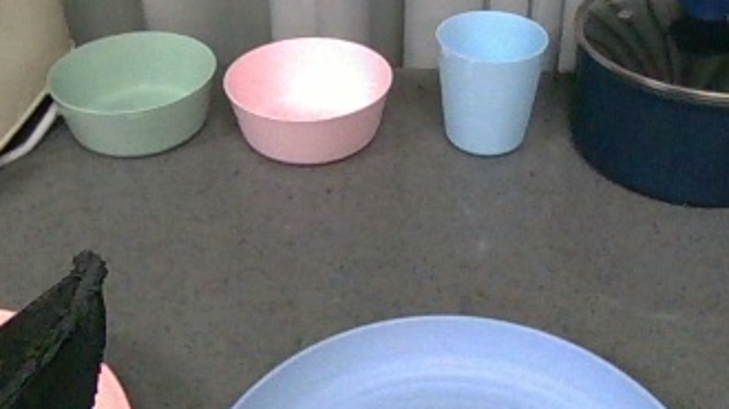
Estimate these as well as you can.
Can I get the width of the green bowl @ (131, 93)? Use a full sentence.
To fit around the green bowl @ (131, 93), the fingers should spread 10.9 cm.
